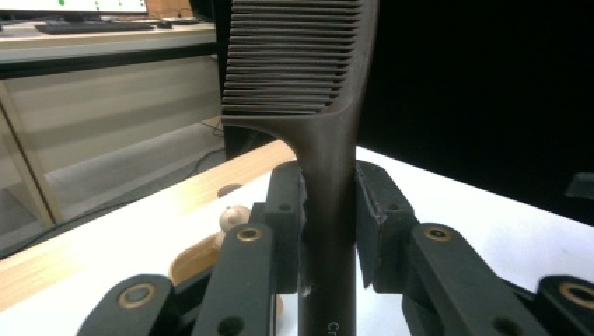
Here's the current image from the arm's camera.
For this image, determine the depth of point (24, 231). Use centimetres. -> 123 cm.
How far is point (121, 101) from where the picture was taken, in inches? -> 50 in.
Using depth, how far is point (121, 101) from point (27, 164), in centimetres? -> 40 cm.
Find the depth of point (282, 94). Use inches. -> 3 in.
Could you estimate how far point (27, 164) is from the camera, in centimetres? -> 110 cm.
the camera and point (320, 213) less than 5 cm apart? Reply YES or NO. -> NO.
